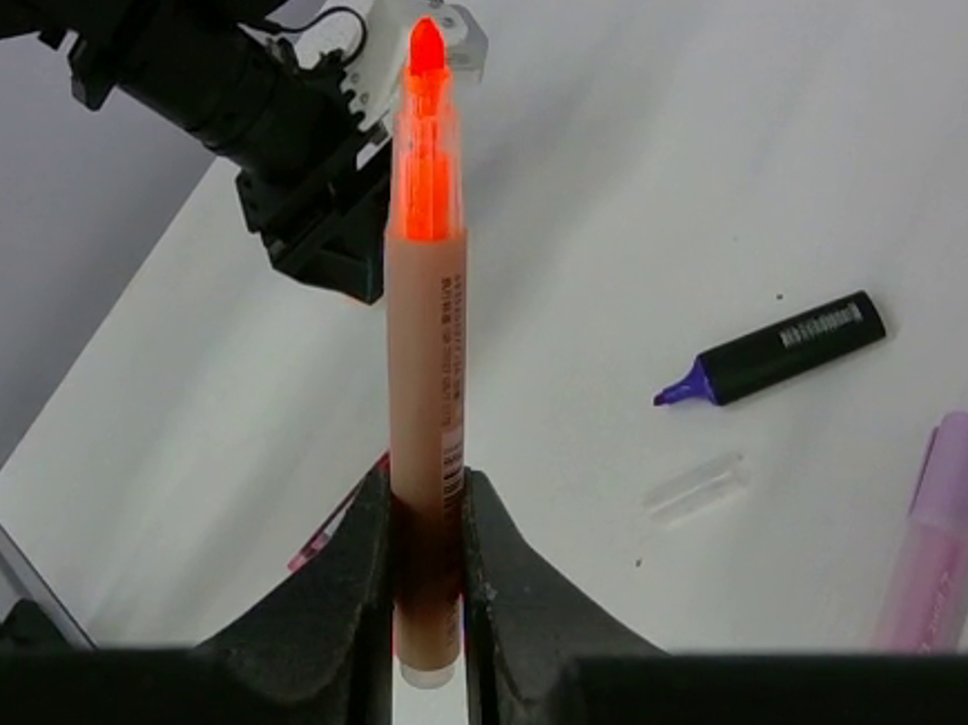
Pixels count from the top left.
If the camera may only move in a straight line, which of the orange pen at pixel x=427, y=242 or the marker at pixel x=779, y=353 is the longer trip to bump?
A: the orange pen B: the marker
B
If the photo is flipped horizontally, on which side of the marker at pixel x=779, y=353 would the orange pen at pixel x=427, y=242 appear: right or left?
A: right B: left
A
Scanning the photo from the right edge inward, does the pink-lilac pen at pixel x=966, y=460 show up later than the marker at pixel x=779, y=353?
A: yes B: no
B
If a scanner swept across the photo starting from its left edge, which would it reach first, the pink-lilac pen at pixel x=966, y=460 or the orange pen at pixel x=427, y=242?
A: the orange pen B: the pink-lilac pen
A
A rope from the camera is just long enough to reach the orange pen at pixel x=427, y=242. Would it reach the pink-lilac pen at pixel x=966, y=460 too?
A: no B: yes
A
